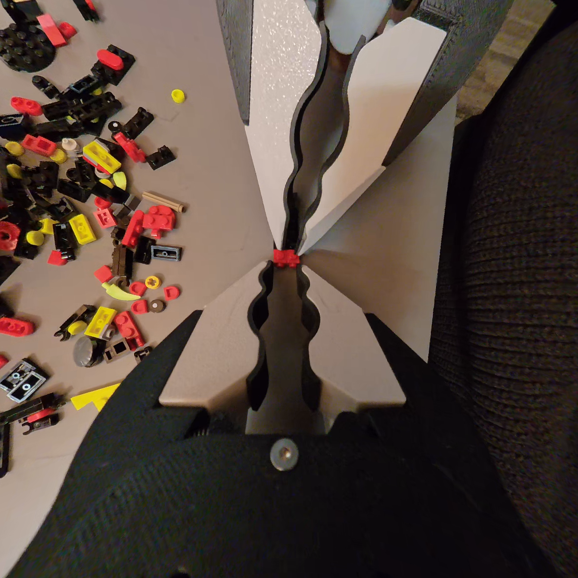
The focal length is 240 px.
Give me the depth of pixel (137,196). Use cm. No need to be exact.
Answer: 15
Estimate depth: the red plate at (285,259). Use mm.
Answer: 150
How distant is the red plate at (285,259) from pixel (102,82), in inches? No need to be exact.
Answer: 6
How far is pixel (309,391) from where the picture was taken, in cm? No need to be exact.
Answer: 8
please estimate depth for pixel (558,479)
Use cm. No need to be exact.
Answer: 11
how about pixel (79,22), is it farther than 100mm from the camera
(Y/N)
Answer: Y.
